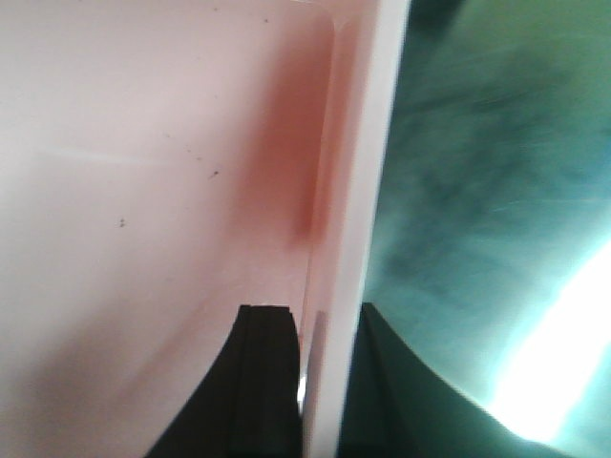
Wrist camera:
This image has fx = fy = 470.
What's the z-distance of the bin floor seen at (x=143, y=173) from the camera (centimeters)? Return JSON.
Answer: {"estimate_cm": 19.8}
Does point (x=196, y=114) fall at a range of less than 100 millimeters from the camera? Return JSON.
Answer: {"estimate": false}
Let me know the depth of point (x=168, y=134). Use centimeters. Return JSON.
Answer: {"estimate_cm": 19.5}
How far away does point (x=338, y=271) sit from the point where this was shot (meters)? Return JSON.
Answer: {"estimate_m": 0.108}
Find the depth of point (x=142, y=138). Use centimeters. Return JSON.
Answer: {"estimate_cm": 19.6}
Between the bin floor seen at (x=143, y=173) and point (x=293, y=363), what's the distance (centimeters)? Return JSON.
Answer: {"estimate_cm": 13.4}
